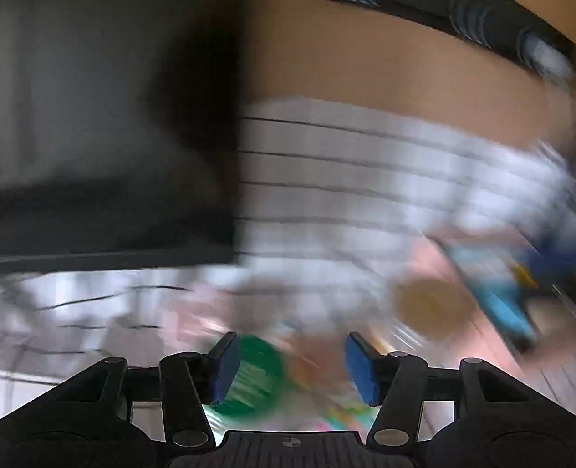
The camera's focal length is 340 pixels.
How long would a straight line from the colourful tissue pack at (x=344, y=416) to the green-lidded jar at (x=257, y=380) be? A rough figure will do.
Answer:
around 4 inches
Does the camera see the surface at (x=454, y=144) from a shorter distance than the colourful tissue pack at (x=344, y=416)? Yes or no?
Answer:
no
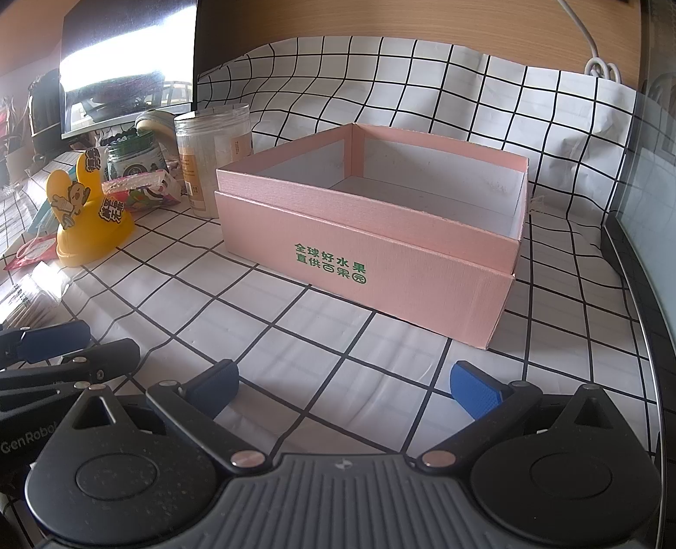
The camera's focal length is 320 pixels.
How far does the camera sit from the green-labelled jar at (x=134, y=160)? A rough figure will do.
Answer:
around 12 inches
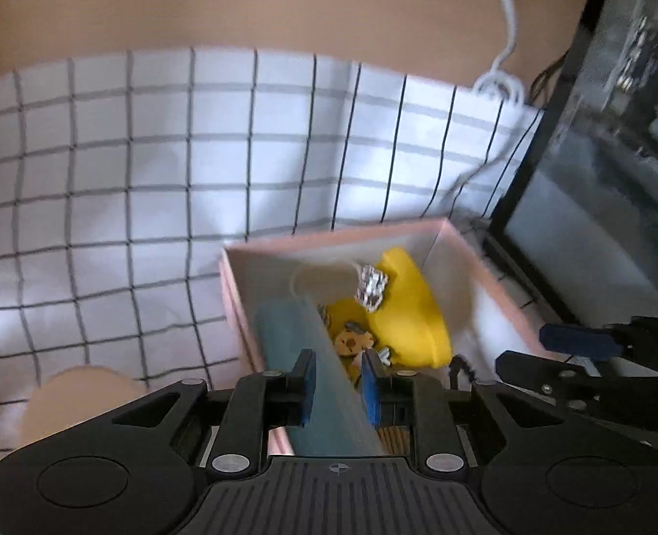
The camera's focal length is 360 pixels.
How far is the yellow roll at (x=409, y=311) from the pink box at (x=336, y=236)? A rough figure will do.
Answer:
around 3 inches
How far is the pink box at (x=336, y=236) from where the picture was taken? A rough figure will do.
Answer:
around 11 inches
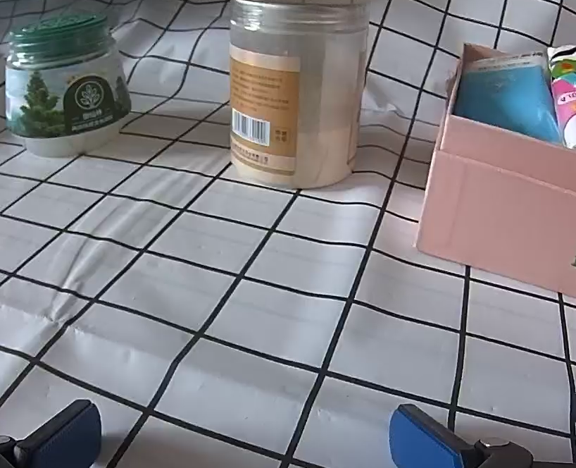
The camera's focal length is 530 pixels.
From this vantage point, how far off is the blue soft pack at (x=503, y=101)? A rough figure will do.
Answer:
around 11 inches
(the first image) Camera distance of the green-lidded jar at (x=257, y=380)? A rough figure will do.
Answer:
around 8 inches
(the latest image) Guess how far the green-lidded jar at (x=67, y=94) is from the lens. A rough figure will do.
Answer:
around 12 inches
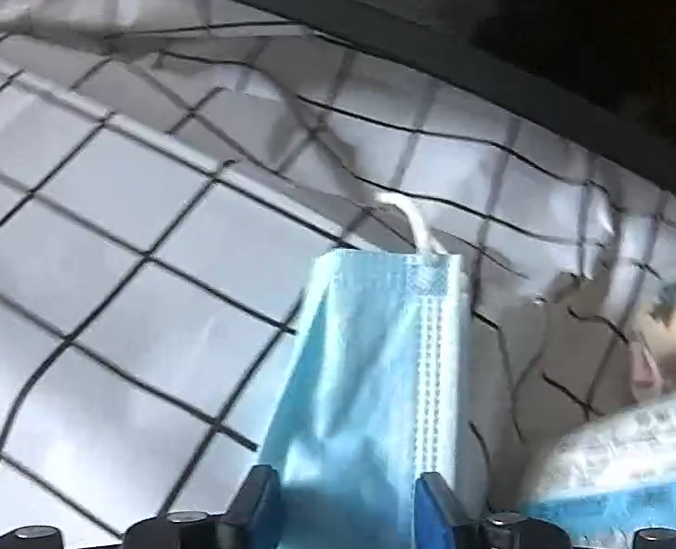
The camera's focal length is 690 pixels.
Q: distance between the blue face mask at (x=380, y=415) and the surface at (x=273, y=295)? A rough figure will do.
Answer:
around 2 inches
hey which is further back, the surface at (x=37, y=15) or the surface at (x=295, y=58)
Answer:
the surface at (x=295, y=58)
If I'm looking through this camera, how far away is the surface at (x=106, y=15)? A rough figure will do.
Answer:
around 12 inches
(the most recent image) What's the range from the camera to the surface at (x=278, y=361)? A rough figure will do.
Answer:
around 7 inches
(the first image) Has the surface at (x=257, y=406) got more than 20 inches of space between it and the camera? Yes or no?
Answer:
no
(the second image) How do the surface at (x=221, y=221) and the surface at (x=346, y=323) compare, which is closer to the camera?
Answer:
the surface at (x=346, y=323)
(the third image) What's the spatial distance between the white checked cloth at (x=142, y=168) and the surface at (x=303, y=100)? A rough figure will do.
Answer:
around 5 inches
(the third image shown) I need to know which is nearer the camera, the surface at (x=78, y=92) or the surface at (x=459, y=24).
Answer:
the surface at (x=78, y=92)
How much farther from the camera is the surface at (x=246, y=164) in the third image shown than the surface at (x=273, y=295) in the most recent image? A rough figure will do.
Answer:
3 inches
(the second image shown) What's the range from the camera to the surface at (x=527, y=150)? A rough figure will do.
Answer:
around 12 inches
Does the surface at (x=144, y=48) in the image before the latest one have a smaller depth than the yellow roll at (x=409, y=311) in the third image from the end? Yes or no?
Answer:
no
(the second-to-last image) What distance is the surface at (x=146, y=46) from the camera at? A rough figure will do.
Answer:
around 17 inches
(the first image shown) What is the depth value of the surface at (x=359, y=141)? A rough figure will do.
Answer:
around 16 inches
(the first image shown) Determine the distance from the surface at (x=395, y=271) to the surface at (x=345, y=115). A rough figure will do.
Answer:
around 8 inches
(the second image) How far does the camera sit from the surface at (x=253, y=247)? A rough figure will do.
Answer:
around 9 inches
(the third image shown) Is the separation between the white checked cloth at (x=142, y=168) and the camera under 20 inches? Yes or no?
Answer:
yes
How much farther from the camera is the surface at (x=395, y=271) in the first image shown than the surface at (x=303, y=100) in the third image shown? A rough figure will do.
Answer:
6 inches
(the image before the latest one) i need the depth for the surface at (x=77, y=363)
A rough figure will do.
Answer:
around 8 inches
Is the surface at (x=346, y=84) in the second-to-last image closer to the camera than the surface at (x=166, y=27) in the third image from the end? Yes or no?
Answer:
no
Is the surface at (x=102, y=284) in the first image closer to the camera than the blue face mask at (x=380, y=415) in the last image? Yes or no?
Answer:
no
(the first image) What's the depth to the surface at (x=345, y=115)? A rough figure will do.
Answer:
around 15 inches
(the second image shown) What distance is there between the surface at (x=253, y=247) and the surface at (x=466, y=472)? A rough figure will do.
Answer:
around 8 inches
